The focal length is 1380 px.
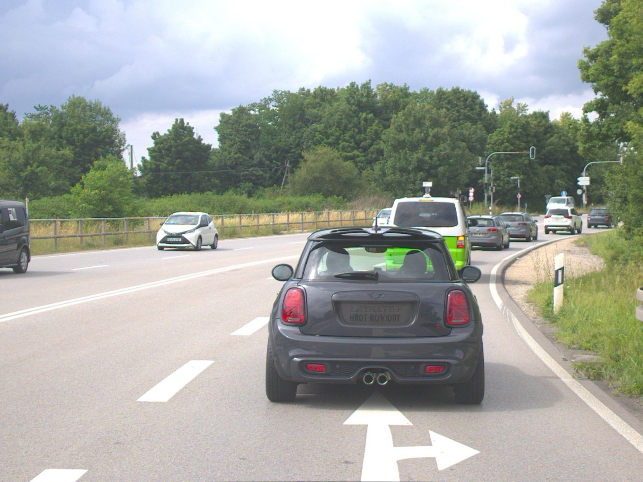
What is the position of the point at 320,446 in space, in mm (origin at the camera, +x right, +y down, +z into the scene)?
(-6, 1365, 9189)

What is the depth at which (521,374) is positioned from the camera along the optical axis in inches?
528

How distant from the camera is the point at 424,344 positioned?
10.1m

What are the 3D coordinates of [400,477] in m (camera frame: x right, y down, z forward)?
(0.47, 1.38, 8.10)

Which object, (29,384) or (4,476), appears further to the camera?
(29,384)

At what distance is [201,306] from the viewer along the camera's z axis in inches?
887

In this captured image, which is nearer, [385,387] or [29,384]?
[385,387]

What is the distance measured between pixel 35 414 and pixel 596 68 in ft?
111

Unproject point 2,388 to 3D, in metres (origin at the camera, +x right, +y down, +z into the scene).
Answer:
(-2.75, 1.26, 11.85)

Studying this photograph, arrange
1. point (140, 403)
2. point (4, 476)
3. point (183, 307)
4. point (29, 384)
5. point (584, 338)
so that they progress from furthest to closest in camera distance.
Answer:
point (183, 307), point (584, 338), point (29, 384), point (140, 403), point (4, 476)

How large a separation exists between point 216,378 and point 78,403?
2.08 meters

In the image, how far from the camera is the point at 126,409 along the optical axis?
10767mm

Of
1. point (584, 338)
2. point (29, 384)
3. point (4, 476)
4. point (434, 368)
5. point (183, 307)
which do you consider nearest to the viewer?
point (4, 476)

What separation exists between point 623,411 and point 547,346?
542 cm

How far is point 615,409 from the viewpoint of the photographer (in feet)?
36.3

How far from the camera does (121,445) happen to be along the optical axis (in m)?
9.09

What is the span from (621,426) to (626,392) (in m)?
1.98

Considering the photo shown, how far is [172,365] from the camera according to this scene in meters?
13.8

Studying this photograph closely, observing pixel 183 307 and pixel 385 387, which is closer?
pixel 385 387

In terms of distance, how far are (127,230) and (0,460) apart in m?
47.7

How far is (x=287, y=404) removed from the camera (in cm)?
1038

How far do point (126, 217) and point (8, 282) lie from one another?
124 feet

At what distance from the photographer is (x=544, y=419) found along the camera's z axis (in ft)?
34.7
